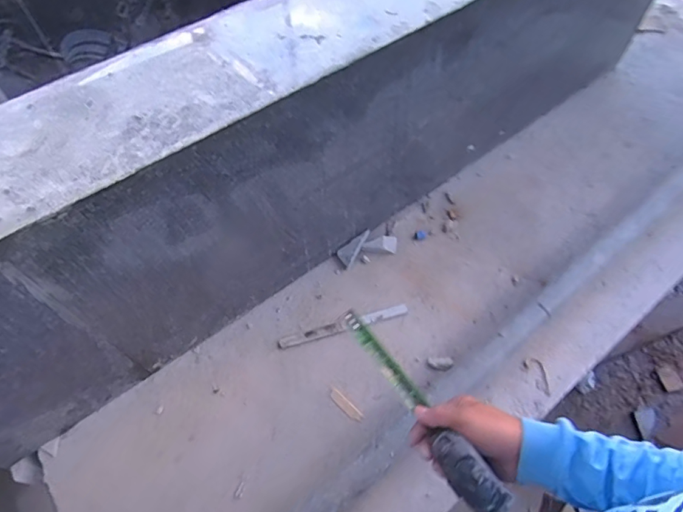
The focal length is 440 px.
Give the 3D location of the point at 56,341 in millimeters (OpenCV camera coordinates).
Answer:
(-360, 107, 554)

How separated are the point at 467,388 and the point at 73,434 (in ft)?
2.084

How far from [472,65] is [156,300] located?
0.608 m

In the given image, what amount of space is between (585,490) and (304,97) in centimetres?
51.3

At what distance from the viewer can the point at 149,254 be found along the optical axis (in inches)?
21.69

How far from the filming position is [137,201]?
48.0 cm

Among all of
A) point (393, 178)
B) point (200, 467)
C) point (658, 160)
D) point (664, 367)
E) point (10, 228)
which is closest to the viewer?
point (10, 228)

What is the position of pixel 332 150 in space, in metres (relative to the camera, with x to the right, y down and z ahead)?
(-0.013, -0.151, 0.629)

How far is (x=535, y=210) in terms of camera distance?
2.977 ft

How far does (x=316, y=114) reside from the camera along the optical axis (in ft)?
1.828

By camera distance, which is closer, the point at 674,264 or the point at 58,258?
the point at 58,258

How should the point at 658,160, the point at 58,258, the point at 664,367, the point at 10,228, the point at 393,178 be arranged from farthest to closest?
the point at 664,367 > the point at 658,160 > the point at 393,178 > the point at 58,258 > the point at 10,228

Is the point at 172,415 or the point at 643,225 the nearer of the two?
the point at 172,415

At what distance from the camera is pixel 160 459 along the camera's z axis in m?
0.681

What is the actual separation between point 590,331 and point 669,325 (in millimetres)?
1063

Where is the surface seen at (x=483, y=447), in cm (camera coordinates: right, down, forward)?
(15.0, 20.4, 47.2)

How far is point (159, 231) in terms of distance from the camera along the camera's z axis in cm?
53.3

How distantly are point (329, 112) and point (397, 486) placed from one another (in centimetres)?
55.0

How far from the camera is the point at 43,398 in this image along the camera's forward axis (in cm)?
61.3

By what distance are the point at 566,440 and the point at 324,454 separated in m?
0.374

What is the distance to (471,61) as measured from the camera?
27.56 inches

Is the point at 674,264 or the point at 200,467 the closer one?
the point at 200,467

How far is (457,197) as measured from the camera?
926mm
